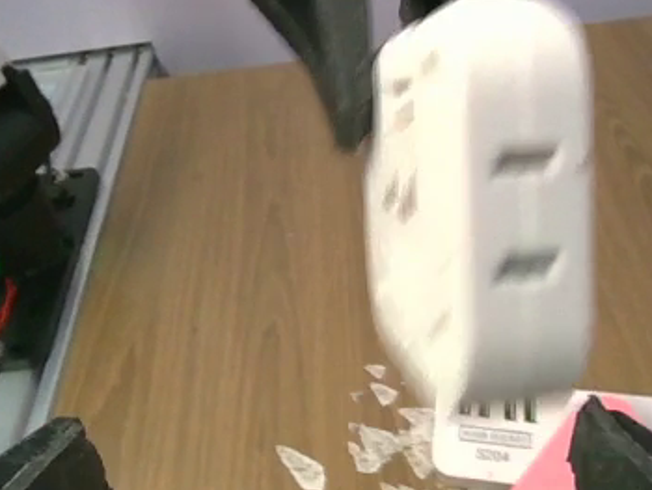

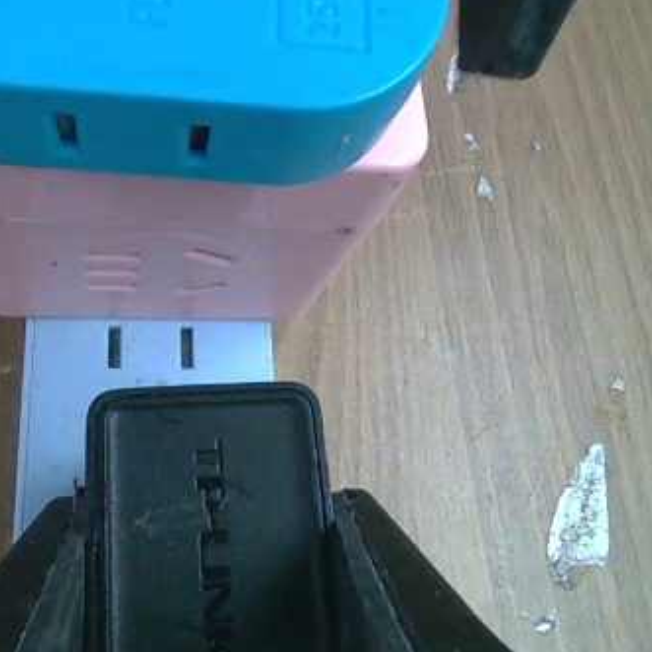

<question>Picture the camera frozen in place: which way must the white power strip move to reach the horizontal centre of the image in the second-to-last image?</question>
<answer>left</answer>
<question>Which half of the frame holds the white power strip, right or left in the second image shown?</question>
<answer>left</answer>
